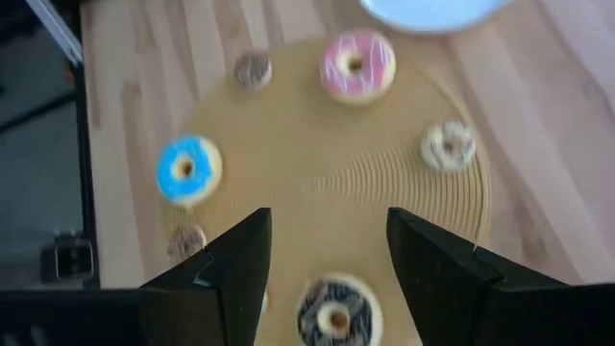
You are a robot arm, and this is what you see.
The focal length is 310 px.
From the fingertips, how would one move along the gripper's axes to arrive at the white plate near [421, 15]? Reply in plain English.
4.7 inches to the right, 3.8 inches up and 11.6 inches forward to reach the white plate.

